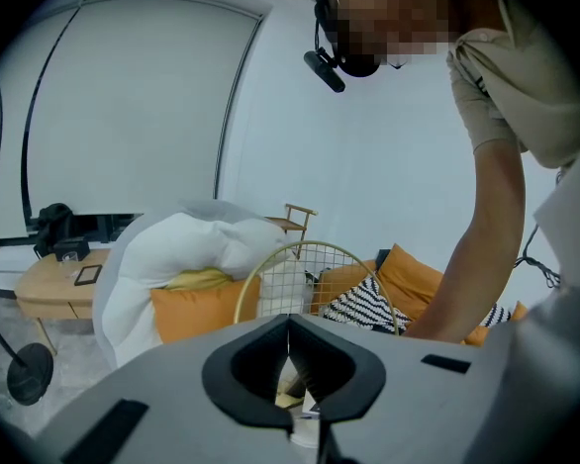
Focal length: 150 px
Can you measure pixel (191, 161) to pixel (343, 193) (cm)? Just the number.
133.8
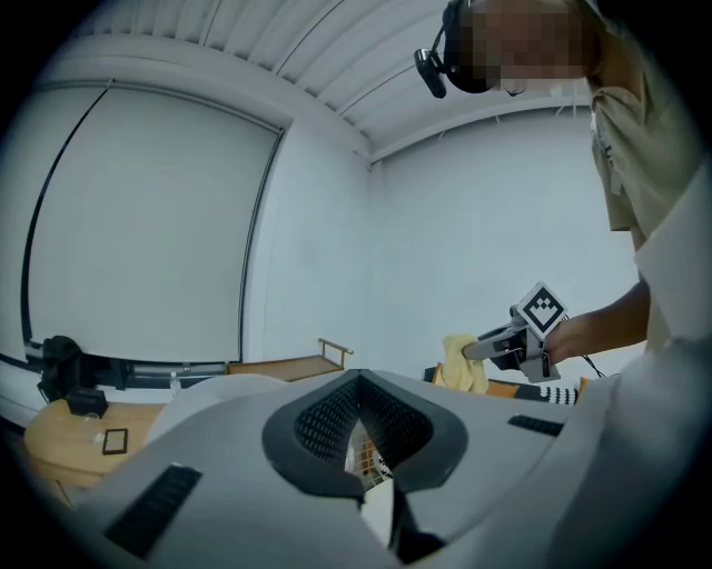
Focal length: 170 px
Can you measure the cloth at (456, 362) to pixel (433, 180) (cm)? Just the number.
157.9
